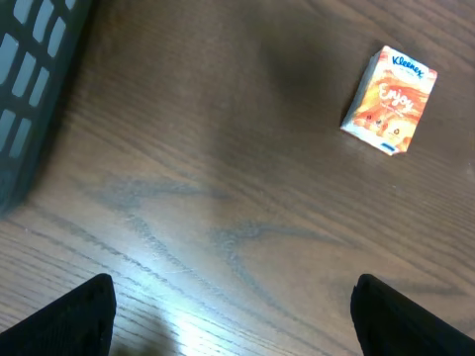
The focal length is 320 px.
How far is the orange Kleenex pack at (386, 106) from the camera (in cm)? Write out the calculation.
Actual size ≈ 7.5 cm
Endpoints: (370, 144), (409, 57)
Size in the image = sqrt((409 - 370)^2 + (144 - 57)^2) = 95 px
Distance from the camera = focal length * actual size / size in the image = 320 * 7.5 / 95 = 25.3 cm
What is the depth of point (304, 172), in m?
0.272
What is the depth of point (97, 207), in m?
0.258
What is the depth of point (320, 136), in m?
0.275
